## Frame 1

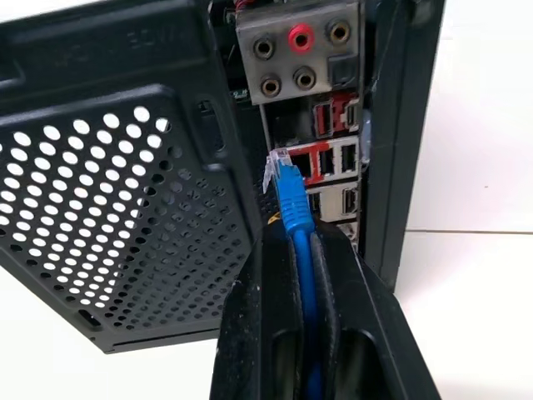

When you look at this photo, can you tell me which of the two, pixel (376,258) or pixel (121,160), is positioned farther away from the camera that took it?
pixel (376,258)
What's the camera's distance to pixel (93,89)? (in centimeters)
10.1cm
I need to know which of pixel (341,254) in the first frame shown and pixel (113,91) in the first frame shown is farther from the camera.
pixel (113,91) in the first frame shown
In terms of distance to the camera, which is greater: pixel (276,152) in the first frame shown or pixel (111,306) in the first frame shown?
pixel (111,306) in the first frame shown
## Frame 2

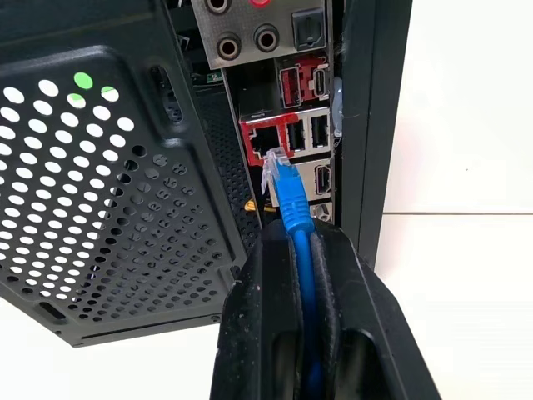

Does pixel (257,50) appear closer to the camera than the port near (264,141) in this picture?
yes
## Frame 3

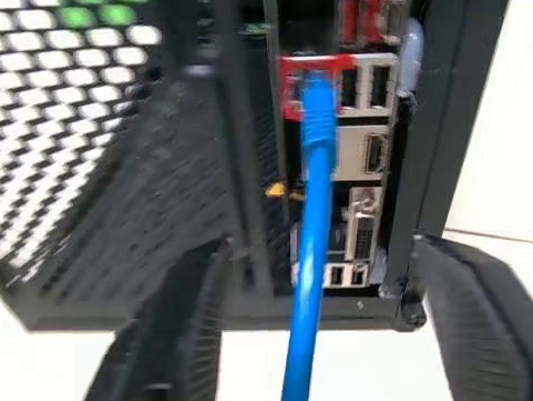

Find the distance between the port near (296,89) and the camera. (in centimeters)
13.4cm
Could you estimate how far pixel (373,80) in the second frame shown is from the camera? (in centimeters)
10.9cm
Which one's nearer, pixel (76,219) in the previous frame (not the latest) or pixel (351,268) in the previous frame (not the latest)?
pixel (351,268) in the previous frame (not the latest)
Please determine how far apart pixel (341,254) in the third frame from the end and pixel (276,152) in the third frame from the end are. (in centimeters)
6.0cm
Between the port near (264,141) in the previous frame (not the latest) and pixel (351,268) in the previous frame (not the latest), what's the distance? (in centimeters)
7.1cm
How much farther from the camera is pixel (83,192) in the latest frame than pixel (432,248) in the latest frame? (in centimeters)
7.0cm
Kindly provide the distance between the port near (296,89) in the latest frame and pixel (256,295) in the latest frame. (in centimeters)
10.2cm
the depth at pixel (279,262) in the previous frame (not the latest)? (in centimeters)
7.0cm
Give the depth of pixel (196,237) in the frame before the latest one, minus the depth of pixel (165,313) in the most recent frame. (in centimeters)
7.7cm
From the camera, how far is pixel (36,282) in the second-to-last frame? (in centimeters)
15.8cm
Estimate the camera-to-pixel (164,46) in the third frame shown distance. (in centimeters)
12.6cm
